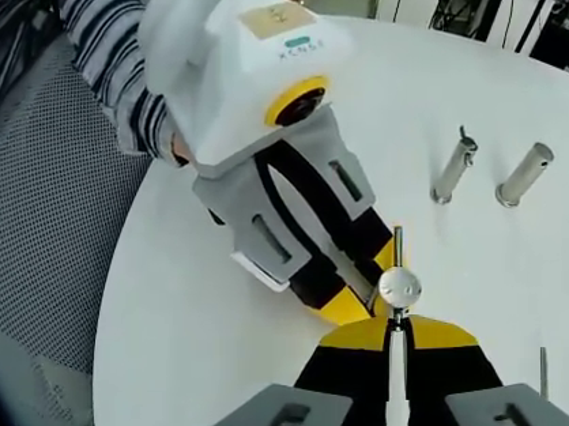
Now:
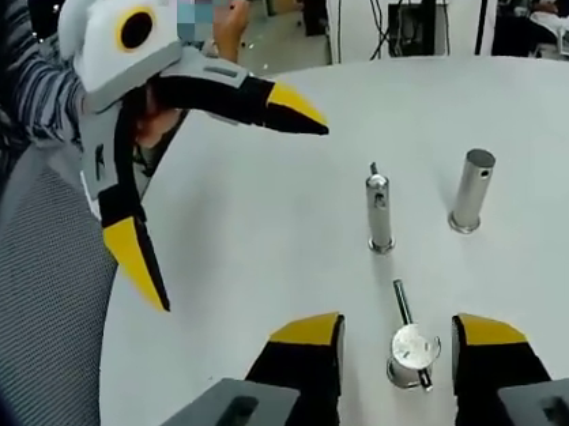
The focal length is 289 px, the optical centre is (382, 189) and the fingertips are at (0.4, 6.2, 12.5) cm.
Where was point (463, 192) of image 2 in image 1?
[519, 173]
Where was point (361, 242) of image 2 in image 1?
[422, 187]
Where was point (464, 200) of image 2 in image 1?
[517, 180]
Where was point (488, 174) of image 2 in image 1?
[546, 165]
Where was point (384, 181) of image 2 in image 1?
[474, 144]
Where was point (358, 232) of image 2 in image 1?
[420, 176]
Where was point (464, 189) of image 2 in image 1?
[521, 171]
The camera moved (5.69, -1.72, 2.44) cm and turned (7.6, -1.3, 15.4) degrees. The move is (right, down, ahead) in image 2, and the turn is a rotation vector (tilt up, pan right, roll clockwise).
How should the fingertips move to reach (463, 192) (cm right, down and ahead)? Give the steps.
Same point in image 1: (519, 173)
Lens distortion: too large to triangulate
Depth: about 19.2 cm
Right of the camera = (x - centre x) * depth / focal length = (463 - 382) * 19.2 / 289 = 5.4 cm
Down from the camera = (y - centre y) * depth / focal length = (192 - 189) * 19.2 / 289 = 0.2 cm
Offset = (right, down, depth) - fingertips = (5.4, 0.2, 19.2) - (0.4, 6.2, 12.5) = (5.0, -6.0, 6.7) cm
Would closing now pinch that exact spot? no
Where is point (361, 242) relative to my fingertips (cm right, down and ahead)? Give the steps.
Same point in image 1: (422, 187)
Lens distortion: small
Without the rotation = (422, 187) rotated by (-7.6, 1.3, -15.4) degrees = (432, 214)
Disparity in x = 432 - 361 = 71 px
Pixels from centre = 432 - 382 = 50 px
Depth = (focal length * move right - pixels from centre * move ahead) / disparity = (289 * 5.69 - 50 * 2.44) / 71 = (1644.41 - 122) / 71 = 1522.41 / 71 = 21.4 cm
Right of the camera = (x - centre x) * depth / focal length = (361 - 382) * 21.4 / 289 = -1.6 cm
Down from the camera = (y - centre y) * depth / focal length = (242 - 189) * 21.4 / 289 = 3.9 cm
Offset = (right, down, depth) - fingertips = (-1.6, 3.9, 21.4) - (0.4, 6.2, 12.5) = (-2.0, -2.3, 8.9) cm
Would closing now pinch that exact spot? no
